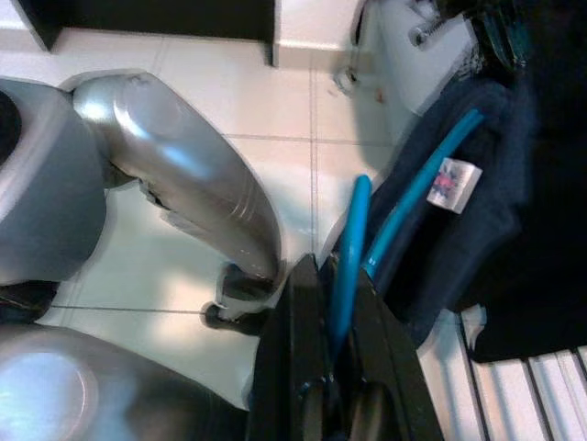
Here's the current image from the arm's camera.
Seen from the camera, of the point at (x=181, y=101) and the point at (x=270, y=274) the further one is the point at (x=270, y=274).
The camera sees the point at (x=29, y=141) at a depth of 0.211 m.
The distance from the camera to the point at (x=293, y=336) is 0.070 m.
The point at (x=249, y=271) lies at roughly 0.540 m from the camera.
The point at (x=85, y=422) has a depth from the camera of 0.205 m.
The picture puts the point at (x=160, y=298) at a depth of 0.851 m.
The 3D distance between the point at (x=85, y=422) and the point at (x=270, y=274) comes to 0.358 m.
The point at (x=160, y=298) lies at a distance from the point at (x=249, y=271) of about 0.410 m.
